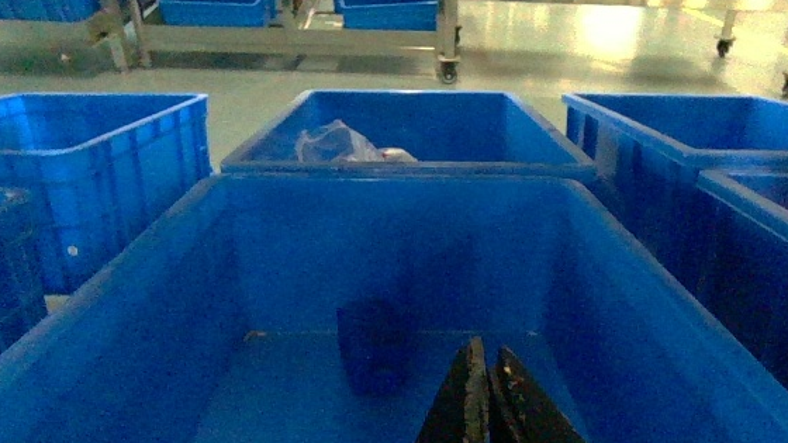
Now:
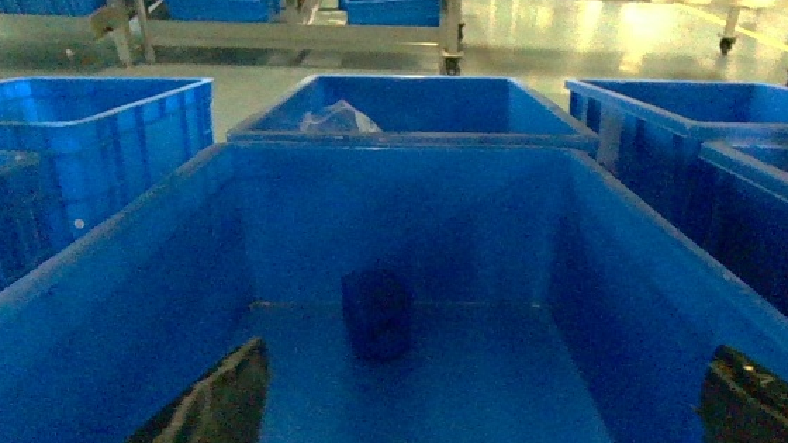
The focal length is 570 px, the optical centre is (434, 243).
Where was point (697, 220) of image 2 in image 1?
[694, 248]
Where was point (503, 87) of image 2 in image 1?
[499, 103]
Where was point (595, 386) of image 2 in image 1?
[593, 425]
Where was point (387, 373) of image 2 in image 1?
[383, 409]
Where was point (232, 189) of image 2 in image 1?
[226, 221]
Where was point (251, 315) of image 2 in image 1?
[246, 347]
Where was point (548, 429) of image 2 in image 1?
out of view
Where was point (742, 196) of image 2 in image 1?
[739, 229]
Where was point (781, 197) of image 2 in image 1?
[779, 235]
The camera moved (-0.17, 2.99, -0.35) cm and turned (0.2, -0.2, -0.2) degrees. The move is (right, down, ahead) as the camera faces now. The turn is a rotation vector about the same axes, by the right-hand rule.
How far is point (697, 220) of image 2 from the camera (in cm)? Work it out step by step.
In image 1: (694, 248)
Lens distortion: small
Without the rotation = (694, 248) rotated by (-0.2, 0.2, 0.2) degrees = (696, 251)
Shift in y = 251 - 220 = 31 px
Pixels from centre = 251 - 243 = 8 px
Depth = (focal length × move down - pixels from centre × move ahead) / shift = (570 × 2.99 - 8 × (-0.35)) / 31 = (1704.3 - (-2.8)) / 31 = 1707.1 / 31 = 55.1 cm
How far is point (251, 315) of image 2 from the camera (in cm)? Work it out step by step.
In image 1: (246, 347)
Lens distortion: small
Without the rotation = (246, 347) rotated by (-0.2, 0.2, 0.2) degrees = (248, 348)
Shift in y = 348 - 315 = 33 px
Pixels from centre = 348 - 243 = 105 px
Depth = (focal length × move down - pixels from centre × move ahead) / shift = (570 × 2.99 - 105 × (-0.35)) / 33 = (1704.3 - (-36.75)) / 33 = 1741.05 / 33 = 52.8 cm
